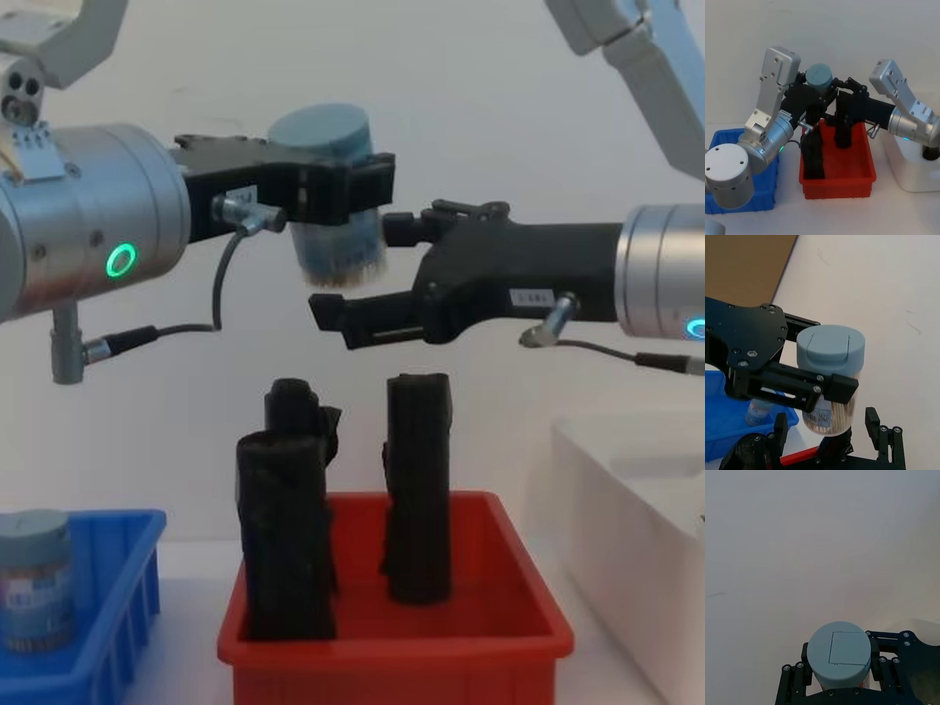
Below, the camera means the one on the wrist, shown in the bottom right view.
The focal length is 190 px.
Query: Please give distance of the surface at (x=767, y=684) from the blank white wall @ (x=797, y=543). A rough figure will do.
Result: The distance is about 32 cm.
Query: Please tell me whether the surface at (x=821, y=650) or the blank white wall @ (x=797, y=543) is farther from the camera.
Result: It's the blank white wall @ (x=797, y=543).
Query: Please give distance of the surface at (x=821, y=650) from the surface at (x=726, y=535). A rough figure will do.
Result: roughly 31 cm
